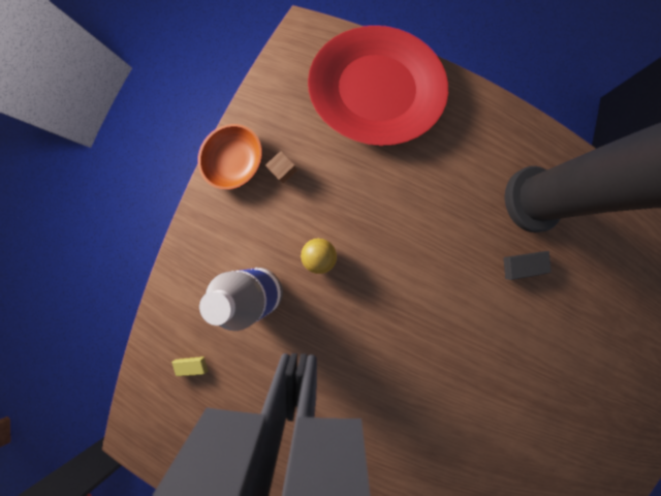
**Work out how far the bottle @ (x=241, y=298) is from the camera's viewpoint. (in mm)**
310 millimetres

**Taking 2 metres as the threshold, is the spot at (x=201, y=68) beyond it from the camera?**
no

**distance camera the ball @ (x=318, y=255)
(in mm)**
386 millimetres

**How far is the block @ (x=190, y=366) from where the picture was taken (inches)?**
16.8 inches

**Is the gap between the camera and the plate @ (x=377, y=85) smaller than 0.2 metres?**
no

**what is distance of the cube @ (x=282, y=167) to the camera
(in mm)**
409 millimetres

